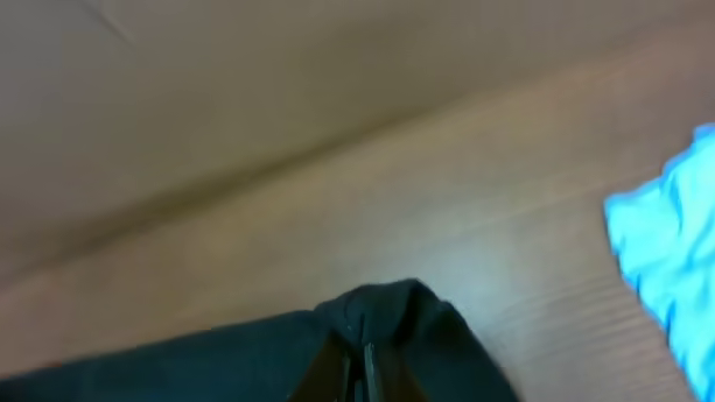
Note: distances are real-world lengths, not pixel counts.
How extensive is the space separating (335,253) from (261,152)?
158 millimetres

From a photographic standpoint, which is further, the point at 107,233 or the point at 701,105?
the point at 107,233

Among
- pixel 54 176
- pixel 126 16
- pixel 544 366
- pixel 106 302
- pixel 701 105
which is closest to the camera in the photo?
pixel 126 16

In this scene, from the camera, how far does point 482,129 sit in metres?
0.461

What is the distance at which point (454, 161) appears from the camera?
458mm

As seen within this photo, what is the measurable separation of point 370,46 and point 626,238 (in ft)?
1.030

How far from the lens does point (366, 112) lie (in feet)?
1.507

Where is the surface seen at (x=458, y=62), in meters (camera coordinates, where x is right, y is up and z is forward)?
(0.113, 0.154, 0.419)

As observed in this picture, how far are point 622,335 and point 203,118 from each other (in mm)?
462

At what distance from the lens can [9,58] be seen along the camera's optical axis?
28.9 centimetres

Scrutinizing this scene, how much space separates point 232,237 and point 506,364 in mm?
368

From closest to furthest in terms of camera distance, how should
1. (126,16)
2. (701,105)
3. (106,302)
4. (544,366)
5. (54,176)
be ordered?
(126,16) < (544,366) < (701,105) < (54,176) < (106,302)

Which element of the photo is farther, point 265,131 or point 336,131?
point 336,131

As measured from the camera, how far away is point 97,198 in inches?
18.98

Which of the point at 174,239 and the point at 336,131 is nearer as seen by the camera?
the point at 336,131

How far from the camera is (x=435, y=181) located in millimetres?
456

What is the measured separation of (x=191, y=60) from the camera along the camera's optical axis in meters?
0.332

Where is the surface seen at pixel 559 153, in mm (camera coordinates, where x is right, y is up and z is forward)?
(226, 54, 421)

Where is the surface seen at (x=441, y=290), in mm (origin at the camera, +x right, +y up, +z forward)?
(91, -97, 409)

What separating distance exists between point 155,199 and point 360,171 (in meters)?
0.286

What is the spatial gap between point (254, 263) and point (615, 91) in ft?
1.569

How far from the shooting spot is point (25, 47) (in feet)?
0.933

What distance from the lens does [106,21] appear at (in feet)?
0.924
